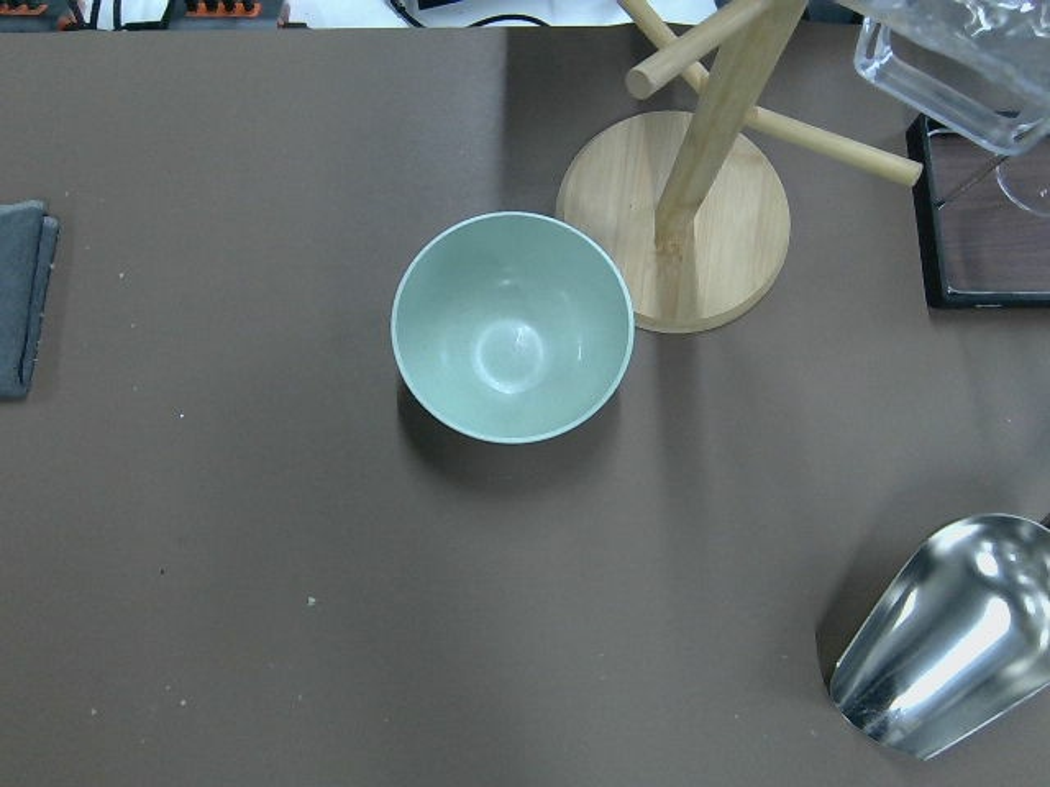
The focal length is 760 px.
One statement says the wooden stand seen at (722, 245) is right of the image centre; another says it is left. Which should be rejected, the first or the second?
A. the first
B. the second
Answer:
B. the second
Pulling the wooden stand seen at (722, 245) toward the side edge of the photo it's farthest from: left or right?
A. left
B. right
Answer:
A. left
